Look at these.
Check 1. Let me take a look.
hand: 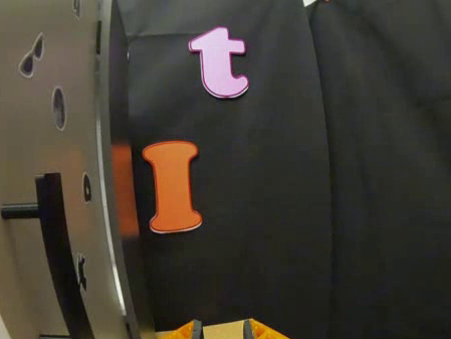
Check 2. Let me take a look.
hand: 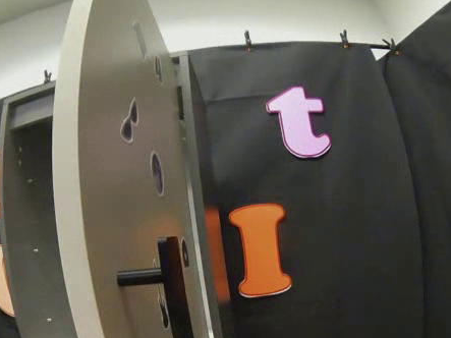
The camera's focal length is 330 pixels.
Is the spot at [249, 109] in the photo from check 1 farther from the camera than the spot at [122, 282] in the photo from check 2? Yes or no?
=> Yes
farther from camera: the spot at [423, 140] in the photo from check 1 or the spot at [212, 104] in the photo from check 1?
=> The spot at [212, 104] in the photo from check 1
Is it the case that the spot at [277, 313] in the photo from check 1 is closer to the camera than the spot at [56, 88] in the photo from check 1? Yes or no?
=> No
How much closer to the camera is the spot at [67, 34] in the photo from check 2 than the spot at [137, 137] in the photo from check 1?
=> 32.8 centimetres
